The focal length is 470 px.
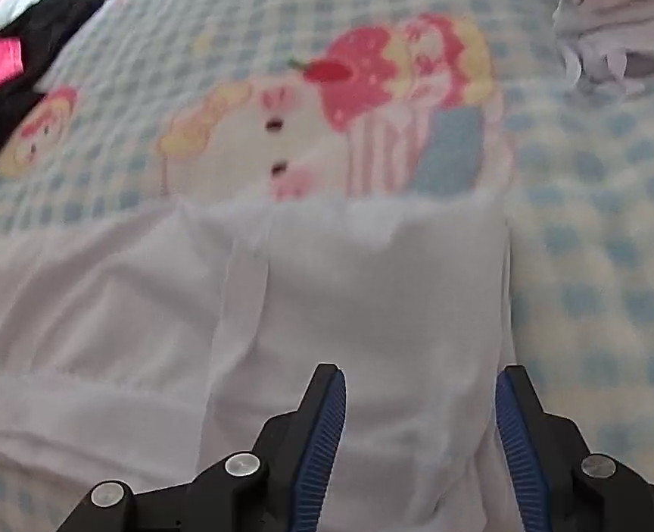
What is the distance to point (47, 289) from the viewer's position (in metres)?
0.239

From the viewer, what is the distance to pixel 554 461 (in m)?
0.073

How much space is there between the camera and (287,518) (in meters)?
0.071

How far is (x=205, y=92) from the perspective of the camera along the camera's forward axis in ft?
1.058

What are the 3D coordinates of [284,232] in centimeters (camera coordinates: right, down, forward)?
(-1.8, -1.4, 19.9)

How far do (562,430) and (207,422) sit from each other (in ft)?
0.433

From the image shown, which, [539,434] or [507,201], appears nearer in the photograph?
[539,434]

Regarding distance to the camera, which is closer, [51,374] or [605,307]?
[605,307]

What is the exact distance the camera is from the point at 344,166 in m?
0.248

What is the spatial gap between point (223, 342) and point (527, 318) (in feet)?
0.399

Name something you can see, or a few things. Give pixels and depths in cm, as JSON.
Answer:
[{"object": "thin white garment", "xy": [306, 311], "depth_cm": 18.6}]

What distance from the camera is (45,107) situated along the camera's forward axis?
41.8 centimetres

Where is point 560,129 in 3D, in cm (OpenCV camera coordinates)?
(12.2, -7.3, 21.8)

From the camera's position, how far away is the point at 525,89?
0.244 m

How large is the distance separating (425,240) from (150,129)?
22.8 cm

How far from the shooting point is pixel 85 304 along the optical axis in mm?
217

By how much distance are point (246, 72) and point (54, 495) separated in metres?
0.305

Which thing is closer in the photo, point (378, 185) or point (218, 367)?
point (218, 367)
